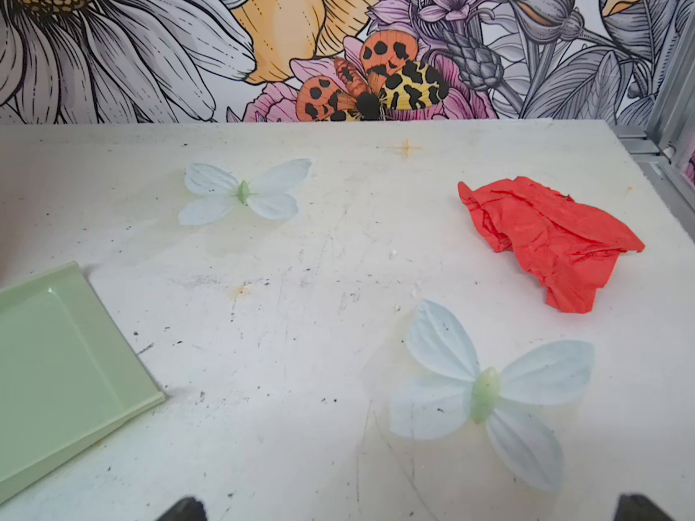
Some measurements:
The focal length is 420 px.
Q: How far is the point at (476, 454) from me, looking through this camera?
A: In this image, the depth of the point at (476, 454) is roughly 184 mm.
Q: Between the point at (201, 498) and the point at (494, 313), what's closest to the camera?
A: The nearer to the camera, of the point at (201, 498) and the point at (494, 313), is the point at (201, 498).
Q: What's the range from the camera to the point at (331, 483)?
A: The point at (331, 483) has a depth from the camera of 184 mm.
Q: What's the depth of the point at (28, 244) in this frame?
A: From the viewpoint of this photo, the point at (28, 244) is 329 mm away.
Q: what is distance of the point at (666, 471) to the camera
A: The point at (666, 471) lies at roughly 166 mm from the camera.
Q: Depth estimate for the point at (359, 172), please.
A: The point at (359, 172) sits 358 mm from the camera.
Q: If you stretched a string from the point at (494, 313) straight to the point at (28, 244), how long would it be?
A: As the crow flies, the point at (494, 313) to the point at (28, 244) is 322 mm.
